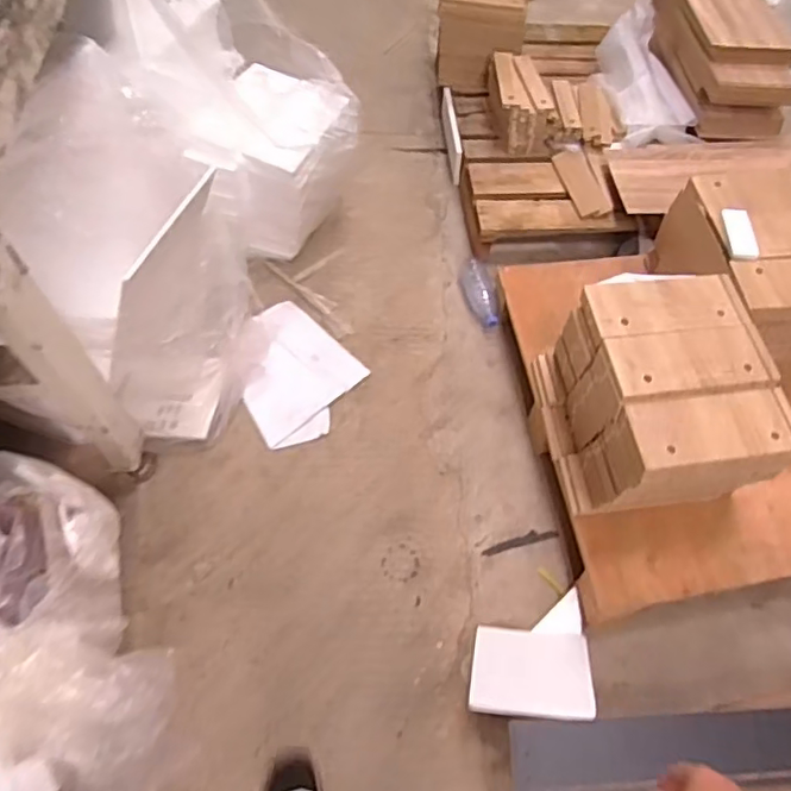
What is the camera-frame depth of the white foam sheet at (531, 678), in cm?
117.7
